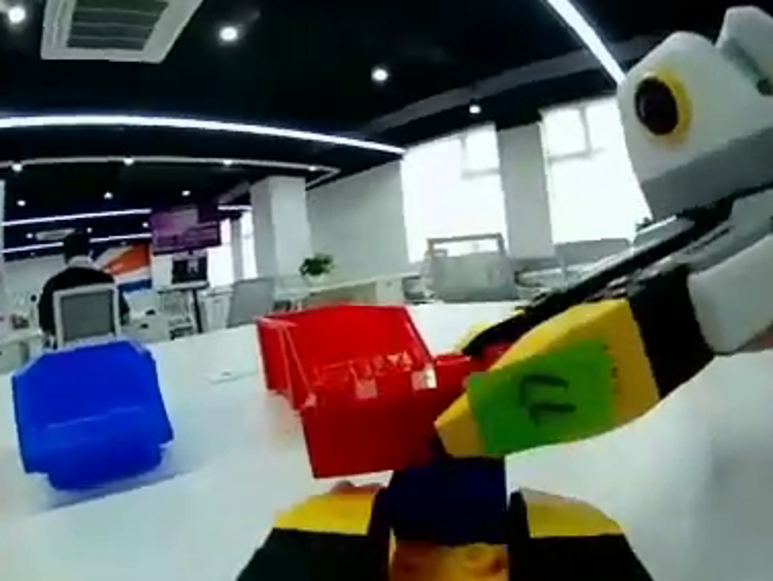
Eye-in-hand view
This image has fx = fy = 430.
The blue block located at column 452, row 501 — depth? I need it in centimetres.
10.2 cm.

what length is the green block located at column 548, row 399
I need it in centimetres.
2.7 cm.

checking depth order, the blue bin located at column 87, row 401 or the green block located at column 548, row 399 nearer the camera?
The green block.

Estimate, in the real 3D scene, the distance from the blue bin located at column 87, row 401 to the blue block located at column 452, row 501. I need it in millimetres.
381 mm.

